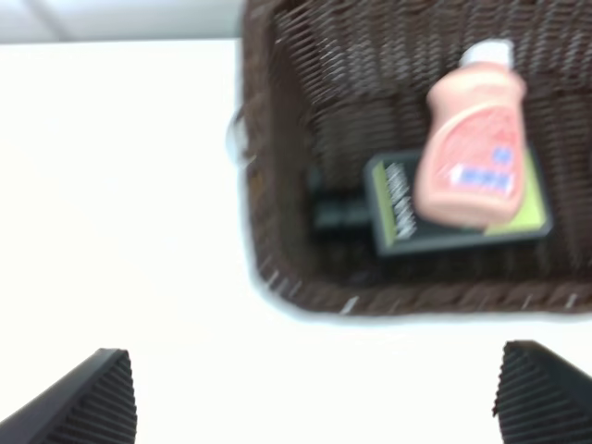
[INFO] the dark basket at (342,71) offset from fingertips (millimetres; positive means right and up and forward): 28, 20, 305
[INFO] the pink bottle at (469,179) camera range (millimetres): 322
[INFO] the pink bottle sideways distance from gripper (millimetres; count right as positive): 94
